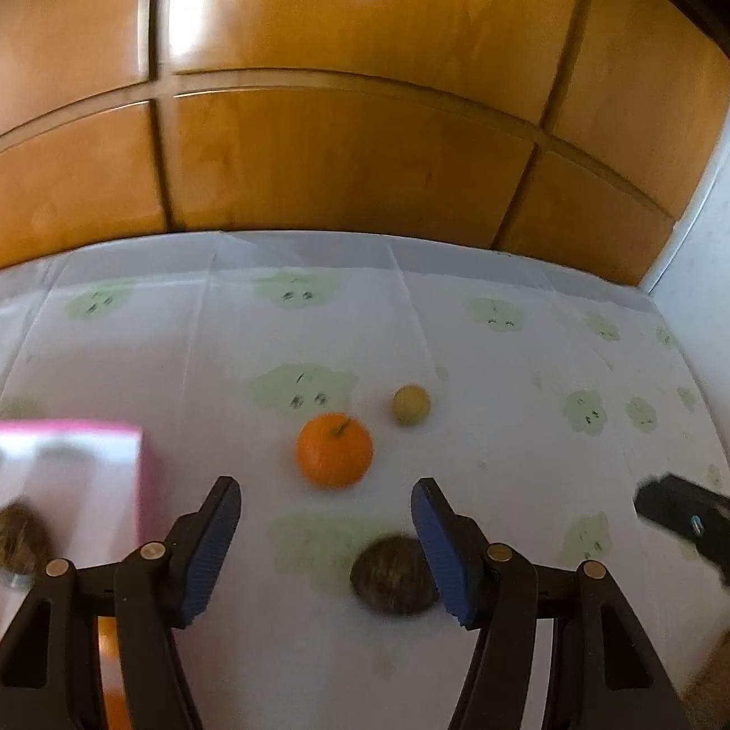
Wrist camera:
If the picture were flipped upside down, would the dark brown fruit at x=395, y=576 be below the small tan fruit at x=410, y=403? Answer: no
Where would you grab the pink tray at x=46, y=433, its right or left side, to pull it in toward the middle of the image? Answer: right
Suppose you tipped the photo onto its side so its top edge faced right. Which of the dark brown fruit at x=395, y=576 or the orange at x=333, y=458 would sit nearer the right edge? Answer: the orange
